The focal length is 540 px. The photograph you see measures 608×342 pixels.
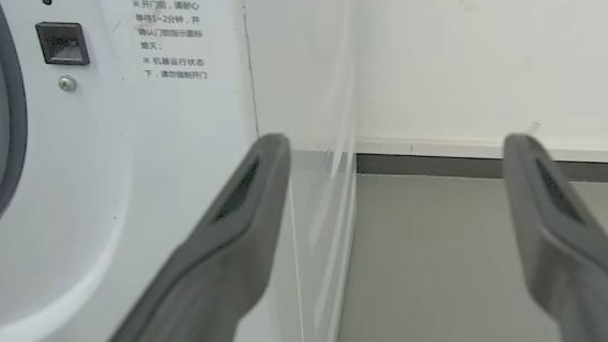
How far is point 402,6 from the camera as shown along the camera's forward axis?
2.812 feet

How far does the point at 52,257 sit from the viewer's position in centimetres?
39.0

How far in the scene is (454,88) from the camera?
2.997 ft

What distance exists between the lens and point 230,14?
24.7 cm

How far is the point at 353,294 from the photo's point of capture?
2.621 feet

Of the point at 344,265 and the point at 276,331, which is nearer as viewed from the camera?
the point at 276,331

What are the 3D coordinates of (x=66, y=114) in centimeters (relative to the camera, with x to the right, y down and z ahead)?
(-13.0, -3.2, 31.9)

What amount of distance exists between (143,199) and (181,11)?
4.54 inches

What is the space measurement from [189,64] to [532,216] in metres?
0.207

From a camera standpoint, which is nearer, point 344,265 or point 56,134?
point 56,134

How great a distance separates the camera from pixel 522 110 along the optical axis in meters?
0.905

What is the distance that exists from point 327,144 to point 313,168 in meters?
0.089

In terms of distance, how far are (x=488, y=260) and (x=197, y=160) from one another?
644 mm

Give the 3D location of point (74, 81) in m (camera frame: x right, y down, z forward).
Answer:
(-0.121, -0.048, 0.304)

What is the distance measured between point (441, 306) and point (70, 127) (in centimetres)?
58.5

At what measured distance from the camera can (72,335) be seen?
40.0 centimetres

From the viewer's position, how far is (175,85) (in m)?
0.272

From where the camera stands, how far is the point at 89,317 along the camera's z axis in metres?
0.384

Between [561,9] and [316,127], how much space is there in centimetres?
56.5

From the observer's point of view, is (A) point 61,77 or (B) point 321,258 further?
(B) point 321,258

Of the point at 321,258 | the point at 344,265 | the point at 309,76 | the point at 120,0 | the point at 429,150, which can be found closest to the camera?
the point at 120,0

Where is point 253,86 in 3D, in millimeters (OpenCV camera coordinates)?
(-25, -42, 272)

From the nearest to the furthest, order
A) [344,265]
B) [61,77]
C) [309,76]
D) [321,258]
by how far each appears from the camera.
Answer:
1. [61,77]
2. [309,76]
3. [321,258]
4. [344,265]
